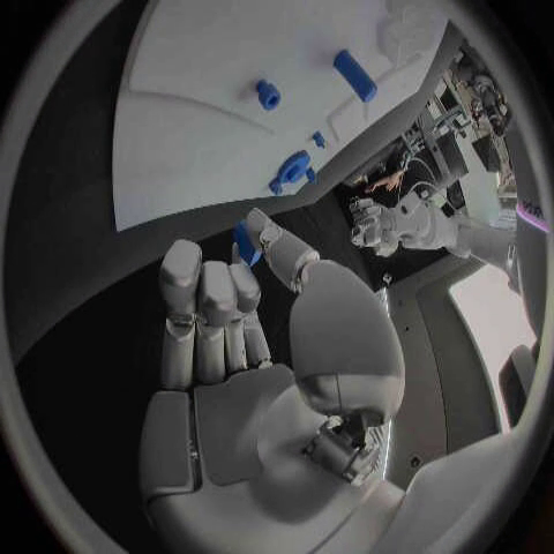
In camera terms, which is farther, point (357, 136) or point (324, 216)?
point (324, 216)

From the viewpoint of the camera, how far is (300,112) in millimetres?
128

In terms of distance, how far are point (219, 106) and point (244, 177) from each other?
0.120 m

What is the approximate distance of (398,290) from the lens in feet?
8.617

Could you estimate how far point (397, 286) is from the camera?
271.4 cm

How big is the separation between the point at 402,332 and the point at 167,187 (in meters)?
3.005

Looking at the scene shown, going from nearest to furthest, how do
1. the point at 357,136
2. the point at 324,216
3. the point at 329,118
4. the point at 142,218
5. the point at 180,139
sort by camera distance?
the point at 180,139 → the point at 142,218 → the point at 329,118 → the point at 357,136 → the point at 324,216

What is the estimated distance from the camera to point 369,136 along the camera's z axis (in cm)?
31.4

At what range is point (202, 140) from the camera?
99 mm

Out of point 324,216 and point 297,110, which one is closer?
point 297,110

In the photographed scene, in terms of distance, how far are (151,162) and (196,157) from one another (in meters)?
0.041

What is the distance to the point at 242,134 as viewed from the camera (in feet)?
0.400

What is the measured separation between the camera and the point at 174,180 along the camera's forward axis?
115 mm

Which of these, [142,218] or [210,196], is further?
[210,196]

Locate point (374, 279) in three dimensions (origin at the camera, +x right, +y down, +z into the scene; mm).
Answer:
(2322, 47, 3112)

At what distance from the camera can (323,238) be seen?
1.687m

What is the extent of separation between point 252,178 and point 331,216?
7.522ft

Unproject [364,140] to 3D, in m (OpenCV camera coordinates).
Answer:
(0.252, -0.301, 0.322)

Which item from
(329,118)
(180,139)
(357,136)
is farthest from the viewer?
(357,136)

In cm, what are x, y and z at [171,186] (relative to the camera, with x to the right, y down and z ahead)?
(-9.3, -6.7, 11.8)

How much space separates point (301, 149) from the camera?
0.211m

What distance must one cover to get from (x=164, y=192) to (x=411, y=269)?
3962 mm

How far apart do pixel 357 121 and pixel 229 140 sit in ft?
0.748
